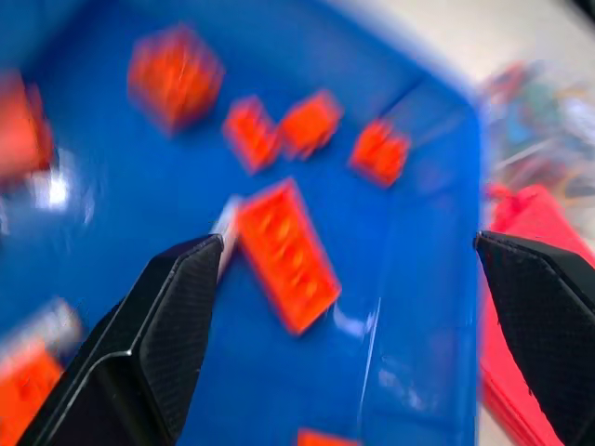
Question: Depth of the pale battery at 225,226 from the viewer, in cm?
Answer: roughly 17 cm

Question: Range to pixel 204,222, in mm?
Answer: roughly 177 mm

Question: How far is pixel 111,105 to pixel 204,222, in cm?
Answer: roughly 7 cm

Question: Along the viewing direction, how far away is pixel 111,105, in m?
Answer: roughly 0.17 m

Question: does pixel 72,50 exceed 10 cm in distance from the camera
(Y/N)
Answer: Y

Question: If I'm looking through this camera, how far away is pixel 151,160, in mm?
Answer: roughly 174 mm

